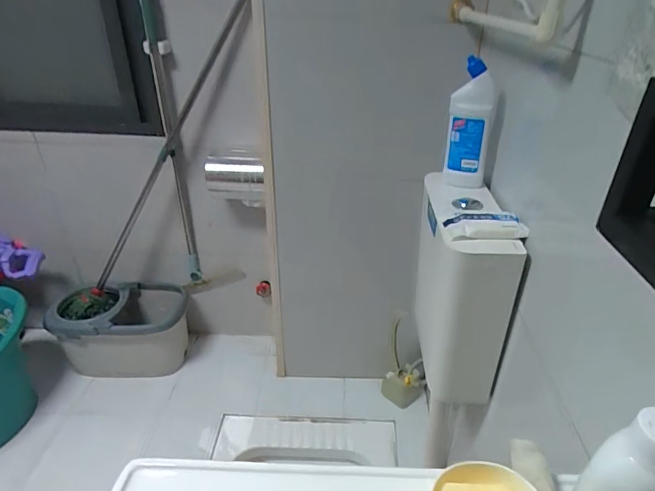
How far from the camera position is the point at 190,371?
1.754m

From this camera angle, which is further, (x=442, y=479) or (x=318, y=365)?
(x=318, y=365)

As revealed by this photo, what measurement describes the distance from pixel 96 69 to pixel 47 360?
3.524 feet

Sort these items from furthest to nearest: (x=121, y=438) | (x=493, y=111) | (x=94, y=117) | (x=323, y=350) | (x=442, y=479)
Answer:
1. (x=323, y=350)
2. (x=121, y=438)
3. (x=94, y=117)
4. (x=493, y=111)
5. (x=442, y=479)

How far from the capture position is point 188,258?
169.3 centimetres

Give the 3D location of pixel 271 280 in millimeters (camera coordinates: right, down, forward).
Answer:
(-222, 139, 1810)

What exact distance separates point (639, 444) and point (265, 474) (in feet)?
1.062

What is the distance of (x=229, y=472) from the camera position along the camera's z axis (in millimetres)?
449

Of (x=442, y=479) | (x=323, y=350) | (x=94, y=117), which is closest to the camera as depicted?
(x=442, y=479)

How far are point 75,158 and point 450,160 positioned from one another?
120.7 cm

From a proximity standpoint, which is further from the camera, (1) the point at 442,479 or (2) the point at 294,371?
(2) the point at 294,371

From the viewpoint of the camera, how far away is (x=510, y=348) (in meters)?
0.805

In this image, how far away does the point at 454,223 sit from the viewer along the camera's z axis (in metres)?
0.777

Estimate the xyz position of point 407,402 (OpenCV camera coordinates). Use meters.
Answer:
(0.289, 0.569, 1.606)

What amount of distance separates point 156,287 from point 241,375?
0.476 meters

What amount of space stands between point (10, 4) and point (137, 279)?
942 mm

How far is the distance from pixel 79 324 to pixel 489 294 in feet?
4.546

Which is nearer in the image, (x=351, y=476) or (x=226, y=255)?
(x=351, y=476)

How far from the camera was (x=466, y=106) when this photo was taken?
0.893 metres

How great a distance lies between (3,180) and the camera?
1562mm

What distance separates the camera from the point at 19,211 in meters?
1.638

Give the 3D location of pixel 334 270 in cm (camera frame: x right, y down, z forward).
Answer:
(3.1, 9.7, 175.8)

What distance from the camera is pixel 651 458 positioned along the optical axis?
0.290m
